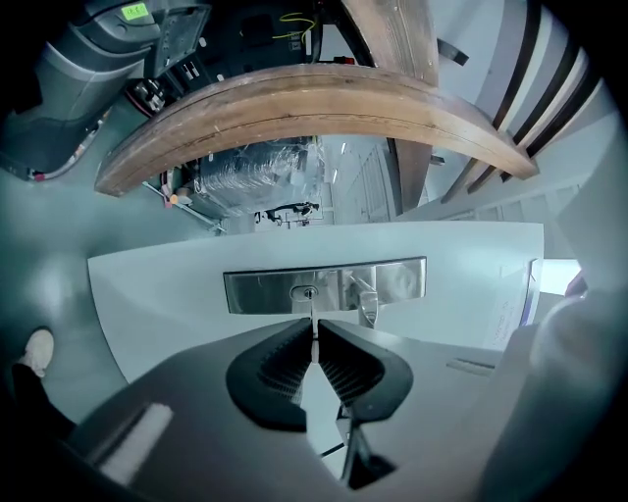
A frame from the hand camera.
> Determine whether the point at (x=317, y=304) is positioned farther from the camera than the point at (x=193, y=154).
no
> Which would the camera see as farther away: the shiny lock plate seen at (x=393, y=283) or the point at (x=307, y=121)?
the point at (x=307, y=121)
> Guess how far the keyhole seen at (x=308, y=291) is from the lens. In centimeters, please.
20.7 cm
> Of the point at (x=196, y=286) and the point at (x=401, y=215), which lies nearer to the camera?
the point at (x=196, y=286)
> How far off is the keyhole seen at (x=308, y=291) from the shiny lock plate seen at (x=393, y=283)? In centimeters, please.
13.1 cm
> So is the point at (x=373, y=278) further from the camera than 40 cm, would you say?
no
